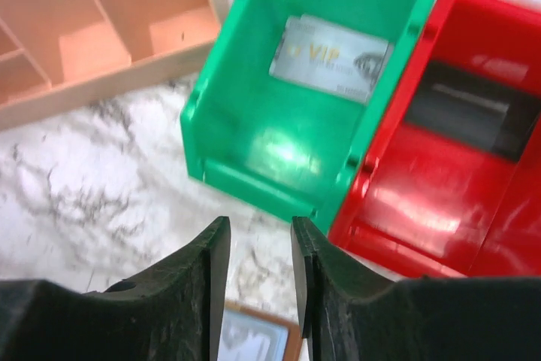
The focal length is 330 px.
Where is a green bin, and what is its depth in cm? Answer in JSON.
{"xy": [277, 135], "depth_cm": 28.3}
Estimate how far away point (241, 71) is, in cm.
24.9
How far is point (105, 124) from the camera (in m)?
0.319
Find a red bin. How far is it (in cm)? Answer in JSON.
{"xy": [467, 204], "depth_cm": 25.1}
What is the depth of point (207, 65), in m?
0.217
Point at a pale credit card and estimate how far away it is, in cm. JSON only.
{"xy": [330, 58], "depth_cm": 27.6}
